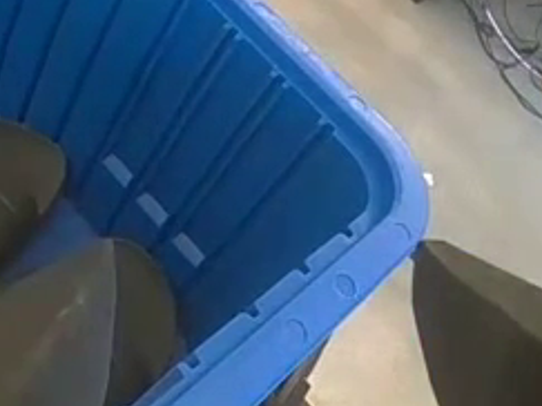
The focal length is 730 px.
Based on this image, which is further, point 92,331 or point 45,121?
point 45,121

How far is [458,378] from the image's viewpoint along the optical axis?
93 mm

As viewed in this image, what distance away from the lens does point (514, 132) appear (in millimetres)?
2529

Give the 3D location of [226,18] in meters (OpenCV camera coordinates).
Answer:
(-0.022, -0.089, 0.342)

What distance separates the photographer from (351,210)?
13.15 inches

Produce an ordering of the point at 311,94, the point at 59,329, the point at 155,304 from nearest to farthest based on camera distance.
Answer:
the point at 59,329, the point at 311,94, the point at 155,304

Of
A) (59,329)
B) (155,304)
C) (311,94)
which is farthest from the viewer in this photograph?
(155,304)

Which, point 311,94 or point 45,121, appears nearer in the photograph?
point 311,94

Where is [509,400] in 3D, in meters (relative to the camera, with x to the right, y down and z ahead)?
(0.025, 0.021, 0.080)

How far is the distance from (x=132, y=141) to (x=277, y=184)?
0.102m

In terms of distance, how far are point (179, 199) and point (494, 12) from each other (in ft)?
8.869

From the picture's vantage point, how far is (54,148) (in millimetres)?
449

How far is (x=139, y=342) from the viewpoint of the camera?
39.0 centimetres

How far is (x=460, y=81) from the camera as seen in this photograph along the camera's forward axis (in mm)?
2554

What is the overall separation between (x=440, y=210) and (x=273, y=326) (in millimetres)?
1920

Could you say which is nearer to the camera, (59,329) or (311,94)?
(59,329)

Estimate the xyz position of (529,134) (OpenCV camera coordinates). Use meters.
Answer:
(0.879, -0.238, 2.567)

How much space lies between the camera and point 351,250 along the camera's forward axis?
0.278 m

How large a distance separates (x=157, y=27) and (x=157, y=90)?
0.036 m

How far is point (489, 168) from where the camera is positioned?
233.8 cm

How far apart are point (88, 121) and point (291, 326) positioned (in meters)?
0.245

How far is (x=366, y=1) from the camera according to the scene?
2.567 m

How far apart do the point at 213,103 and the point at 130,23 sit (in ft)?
0.209
